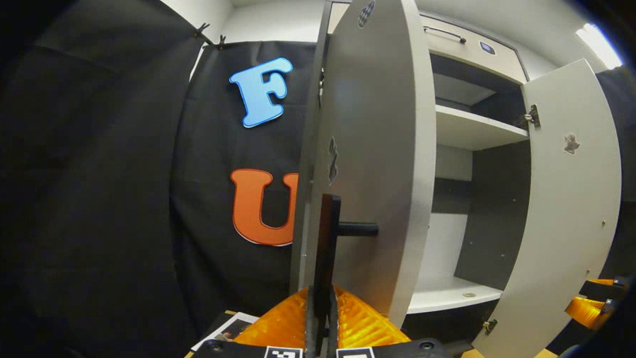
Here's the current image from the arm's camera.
Check which of the surface at <339, 293> and the surface at <223, 139> is farther from the camera.
1) the surface at <223, 139> 2) the surface at <339, 293>
1
What distance is there between the surface at <339, 293> and the surface at <223, 139>?
1) 67.8 centimetres 2) 125.7 centimetres 3) 233.2 centimetres
1
For this image, is the camera closer to the surface at <184, 48> or not, when compared with the surface at <488, 169>?
1) No 2) Yes
1
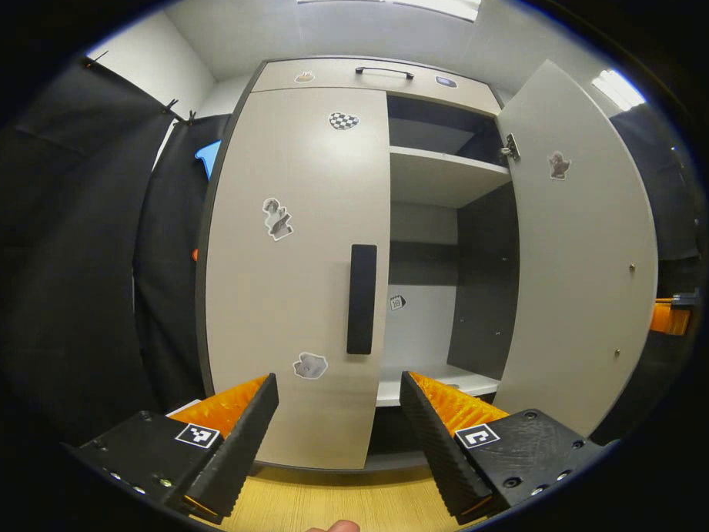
Check which of the surface at <391, 154> and the surface at <230, 336> is farther from the camera.
1) the surface at <391, 154> 2) the surface at <230, 336>
1
What distance is there between the surface at <230, 336> and the surface at <344, 432>?
1) 51.3 centimetres 2) 24.7 centimetres
2
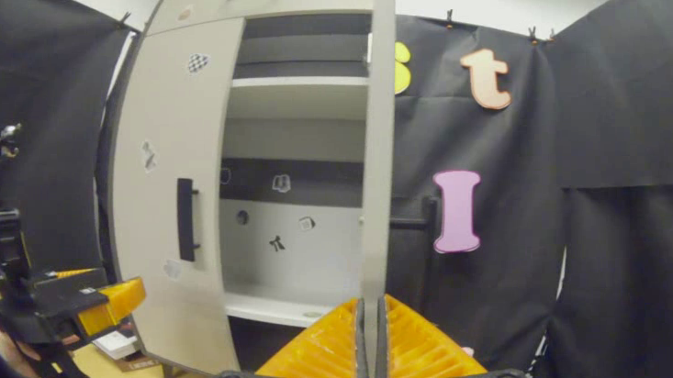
Check which of the surface at <459, 208> and the surface at <122, 154> is farther from the camera.
1) the surface at <122, 154> 2) the surface at <459, 208>
2
What distance is there between the surface at <122, 154> and the surface at <252, 183>?
1) 22.6 centimetres 2) 32.4 centimetres
1
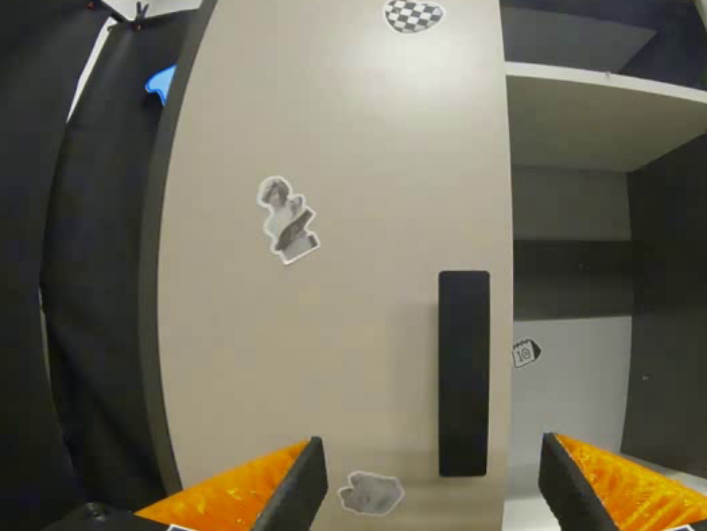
What distance is there between the surface at <661, 39> and the surface at <283, 38>?
1) 30.4 centimetres 2) 43.1 centimetres
2
